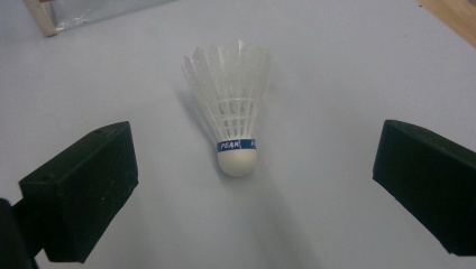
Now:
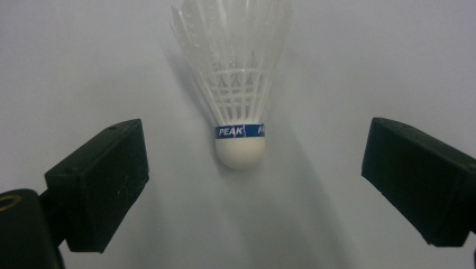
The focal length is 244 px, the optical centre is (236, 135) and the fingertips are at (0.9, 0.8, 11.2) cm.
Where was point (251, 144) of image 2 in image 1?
[245, 154]
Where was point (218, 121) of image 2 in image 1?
[218, 140]
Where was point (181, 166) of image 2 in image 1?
[189, 177]
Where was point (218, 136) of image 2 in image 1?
[220, 149]
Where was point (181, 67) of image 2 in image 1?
[187, 100]
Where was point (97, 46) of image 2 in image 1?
[119, 85]
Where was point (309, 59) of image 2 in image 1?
[287, 92]
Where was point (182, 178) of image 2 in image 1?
[190, 187]
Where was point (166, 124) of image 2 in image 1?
[176, 145]
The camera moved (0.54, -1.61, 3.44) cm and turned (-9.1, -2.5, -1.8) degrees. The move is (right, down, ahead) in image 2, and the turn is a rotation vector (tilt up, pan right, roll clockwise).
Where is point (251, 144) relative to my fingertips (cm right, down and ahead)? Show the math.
In image 1: (245, 154)
Lens distortion: small
Without the rotation = (245, 154) rotated by (9.1, 2.5, 1.8) degrees = (256, 116)
Disparity in y = 116 - 144 = -28 px
Pixels from centre = 116 - 135 = -19 px
Depth = (focal length * move down - pixels from centre * move ahead) / disparity = (244 * (-1.61) - (-19) * 3.44) / (-28) = (-392.84 - (-65.36)) / (-28) = -327.48 / (-28) = 11.7 cm
Right of the camera = (x - centre x) * depth / focal length = (251 - 236) * 11.7 / 244 = 0.7 cm
Down from the camera = (y - centre y) * depth / focal length = (144 - 135) * 11.7 / 244 = 0.4 cm
Offset = (right, down, depth) - fingertips = (0.7, 0.4, 11.7) - (0.9, 0.8, 11.2) = (-0.2, -0.4, 0.5) cm
Between the fingers? maybe
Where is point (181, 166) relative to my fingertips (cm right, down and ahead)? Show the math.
In image 1: (189, 177)
Lens distortion: small
Without the rotation = (189, 177) rotated by (9.1, 2.5, 1.8) degrees = (200, 136)
Disparity in y = 136 - 166 = -30 px
Pixels from centre = 136 - 135 = 1 px
Depth = (focal length * move down - pixels from centre * move ahead) / disparity = (244 * (-1.61) - 1 * 3.44) / (-30) = (-392.84 - 3.44) / (-30) = -396.28 / (-30) = 13.2 cm
Right of the camera = (x - centre x) * depth / focal length = (181 - 236) * 13.2 / 244 = -3.0 cm
Down from the camera = (y - centre y) * depth / focal length = (166 - 135) * 13.2 / 244 = 1.7 cm
Offset = (right, down, depth) - fingertips = (-3.0, 1.7, 13.2) - (0.9, 0.8, 11.2) = (-3.9, 0.9, 2.0) cm
Between the fingers? no
